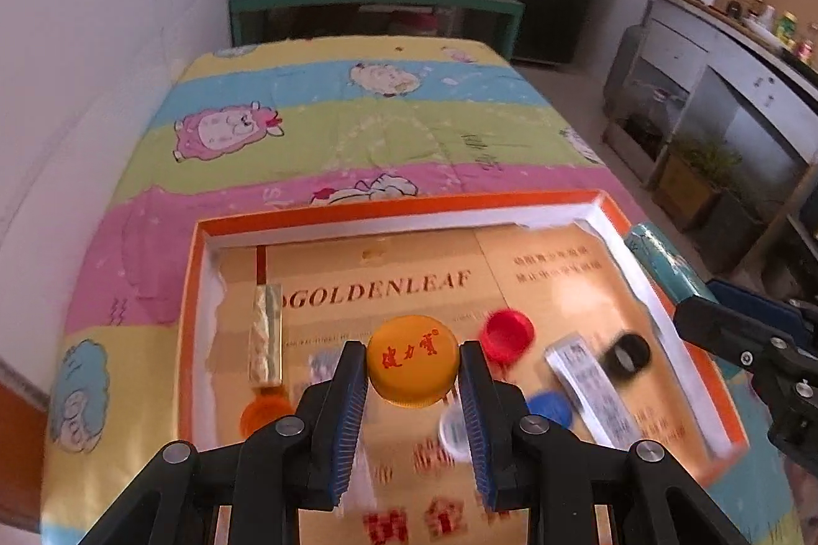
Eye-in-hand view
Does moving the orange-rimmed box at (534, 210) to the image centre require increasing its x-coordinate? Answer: no
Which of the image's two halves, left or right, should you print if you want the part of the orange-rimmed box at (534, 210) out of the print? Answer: left
